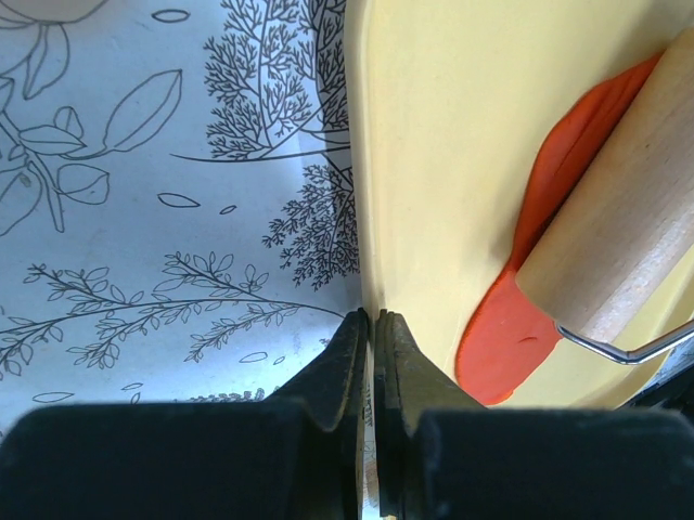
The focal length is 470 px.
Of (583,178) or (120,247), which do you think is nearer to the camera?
(120,247)

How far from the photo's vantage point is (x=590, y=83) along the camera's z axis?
13.8 cm

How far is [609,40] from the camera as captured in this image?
0.428 feet

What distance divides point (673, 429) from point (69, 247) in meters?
0.109

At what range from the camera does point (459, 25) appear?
0.354 ft

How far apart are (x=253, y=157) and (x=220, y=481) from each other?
3.42 inches

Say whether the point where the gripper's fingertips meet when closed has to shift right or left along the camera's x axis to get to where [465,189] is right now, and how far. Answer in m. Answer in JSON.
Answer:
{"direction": "right", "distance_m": 0.026}

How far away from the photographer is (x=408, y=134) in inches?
4.70

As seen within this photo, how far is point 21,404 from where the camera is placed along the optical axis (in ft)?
0.394

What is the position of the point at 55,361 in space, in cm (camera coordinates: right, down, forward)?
(-7.0, 2.4, 11.7)

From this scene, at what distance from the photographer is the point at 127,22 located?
0.274 feet

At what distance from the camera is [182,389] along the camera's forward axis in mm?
141

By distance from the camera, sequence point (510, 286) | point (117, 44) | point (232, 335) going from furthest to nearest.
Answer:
1. point (510, 286)
2. point (232, 335)
3. point (117, 44)

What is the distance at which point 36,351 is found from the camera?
113 mm

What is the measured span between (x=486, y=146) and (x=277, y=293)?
74 mm

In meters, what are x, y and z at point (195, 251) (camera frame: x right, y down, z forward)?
(-0.036, -0.002, 0.116)

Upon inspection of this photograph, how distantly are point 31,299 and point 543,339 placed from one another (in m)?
0.203

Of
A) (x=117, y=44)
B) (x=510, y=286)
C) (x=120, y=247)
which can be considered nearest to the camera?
(x=117, y=44)

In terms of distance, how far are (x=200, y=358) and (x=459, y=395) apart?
0.279 ft

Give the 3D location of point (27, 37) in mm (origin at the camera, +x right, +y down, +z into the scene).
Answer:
(-51, -36, 80)

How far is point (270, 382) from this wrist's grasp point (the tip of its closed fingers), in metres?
0.041

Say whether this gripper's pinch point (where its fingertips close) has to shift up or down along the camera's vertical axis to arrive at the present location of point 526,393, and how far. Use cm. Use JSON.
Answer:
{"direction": "down", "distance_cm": 5.5}

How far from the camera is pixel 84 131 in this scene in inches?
3.57

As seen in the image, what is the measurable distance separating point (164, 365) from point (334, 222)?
0.062m

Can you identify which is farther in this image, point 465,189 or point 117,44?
point 465,189

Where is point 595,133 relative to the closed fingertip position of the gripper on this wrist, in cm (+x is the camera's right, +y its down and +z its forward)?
(7.4, -6.3, 0.2)
